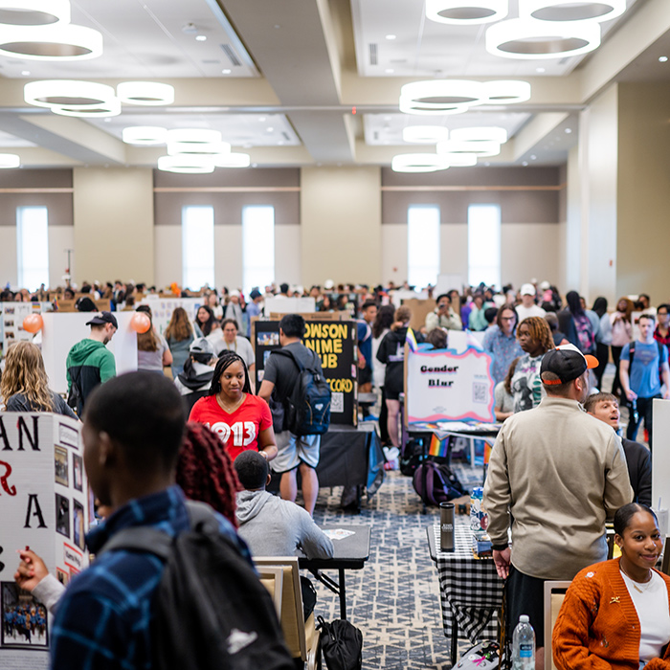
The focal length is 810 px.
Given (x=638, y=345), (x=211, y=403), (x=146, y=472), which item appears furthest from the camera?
(x=638, y=345)

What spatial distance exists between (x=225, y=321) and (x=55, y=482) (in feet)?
19.8

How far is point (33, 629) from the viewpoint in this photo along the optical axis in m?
2.21

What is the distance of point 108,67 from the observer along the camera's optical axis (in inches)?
591

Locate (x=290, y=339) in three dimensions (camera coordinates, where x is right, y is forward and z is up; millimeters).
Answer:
(-319, 5812, -31)

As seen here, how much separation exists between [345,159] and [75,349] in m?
19.7

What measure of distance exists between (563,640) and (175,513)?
6.50ft

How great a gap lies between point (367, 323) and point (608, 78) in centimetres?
682

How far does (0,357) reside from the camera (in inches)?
368

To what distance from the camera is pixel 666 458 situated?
3.58m

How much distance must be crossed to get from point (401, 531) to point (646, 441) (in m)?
3.42

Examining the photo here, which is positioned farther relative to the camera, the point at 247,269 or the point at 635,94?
the point at 247,269

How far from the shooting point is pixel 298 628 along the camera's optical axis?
3059mm

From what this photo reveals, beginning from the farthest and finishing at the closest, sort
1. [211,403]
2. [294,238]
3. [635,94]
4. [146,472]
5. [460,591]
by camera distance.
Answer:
[294,238]
[635,94]
[211,403]
[460,591]
[146,472]

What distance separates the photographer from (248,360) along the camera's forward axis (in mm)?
8156

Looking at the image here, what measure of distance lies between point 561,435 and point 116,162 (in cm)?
2360

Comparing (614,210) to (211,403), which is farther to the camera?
(614,210)

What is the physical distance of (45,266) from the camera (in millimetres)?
27406

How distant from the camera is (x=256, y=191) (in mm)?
26844

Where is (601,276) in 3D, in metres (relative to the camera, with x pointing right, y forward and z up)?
(5.04, 15.32, 1.11)

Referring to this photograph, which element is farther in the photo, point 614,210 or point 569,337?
point 614,210

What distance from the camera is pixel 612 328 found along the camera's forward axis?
38.0 feet

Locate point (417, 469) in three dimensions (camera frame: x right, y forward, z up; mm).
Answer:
(713, 6988, -1159)
